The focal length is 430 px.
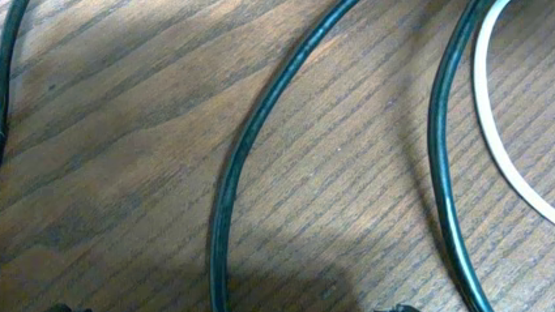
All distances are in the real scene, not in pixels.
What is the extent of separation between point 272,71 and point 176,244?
0.199 ft

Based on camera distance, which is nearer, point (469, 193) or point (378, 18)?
point (469, 193)

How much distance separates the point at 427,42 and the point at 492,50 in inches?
0.77

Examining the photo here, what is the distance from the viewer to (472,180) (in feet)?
0.406

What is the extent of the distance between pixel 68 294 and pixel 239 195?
54 millimetres

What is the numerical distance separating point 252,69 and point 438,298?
0.275 ft

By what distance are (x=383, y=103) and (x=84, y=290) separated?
10.1cm

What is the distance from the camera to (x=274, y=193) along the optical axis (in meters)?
0.121

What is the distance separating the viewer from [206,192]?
120 mm

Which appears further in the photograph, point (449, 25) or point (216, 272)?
point (449, 25)

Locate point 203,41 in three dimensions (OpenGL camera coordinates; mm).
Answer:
(-25, 37, -138)

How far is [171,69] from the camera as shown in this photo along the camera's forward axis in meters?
0.134

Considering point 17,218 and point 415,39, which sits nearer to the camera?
point 17,218

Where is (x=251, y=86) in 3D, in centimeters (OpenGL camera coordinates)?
(-0.8, 2.1, -13.3)

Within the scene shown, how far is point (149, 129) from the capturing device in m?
0.127

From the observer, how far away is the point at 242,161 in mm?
122

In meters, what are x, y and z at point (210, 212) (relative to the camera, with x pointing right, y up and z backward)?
(-0.019, -0.016, -0.118)

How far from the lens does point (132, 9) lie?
0.142 m

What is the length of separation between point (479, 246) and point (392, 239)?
0.075 feet

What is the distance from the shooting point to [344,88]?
133 millimetres

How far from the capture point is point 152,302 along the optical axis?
0.109 m
